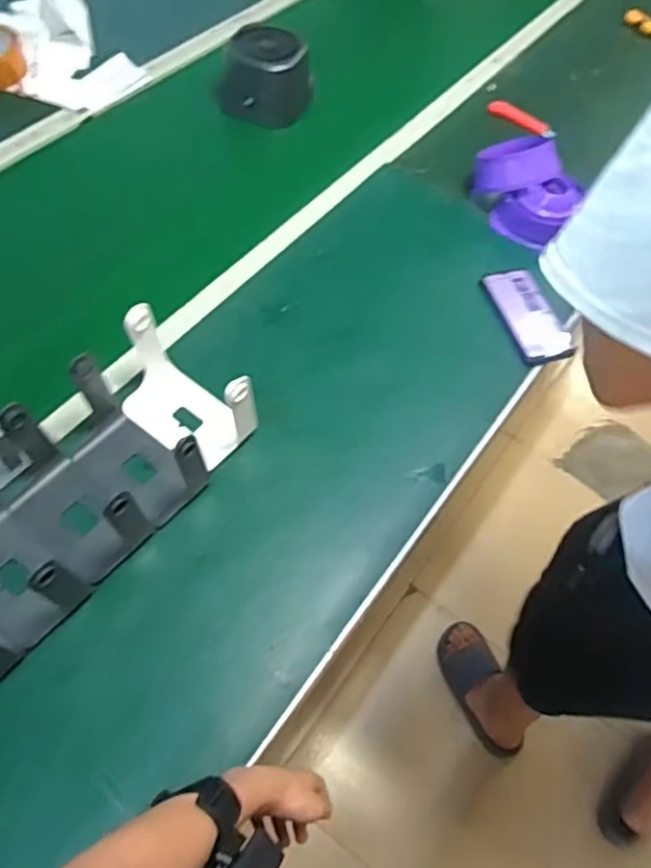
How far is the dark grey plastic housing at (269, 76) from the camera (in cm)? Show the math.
Endpoints: (263, 24), (264, 128)
True size ≈ 17.4 cm
Apparent size = √((264 - 263)² + (128 - 24)²) = 104 px
Focal length ≈ 650 px
Depth = focal length × true size / apparent size = 650 × 17.4 / 104 = 108.7 cm
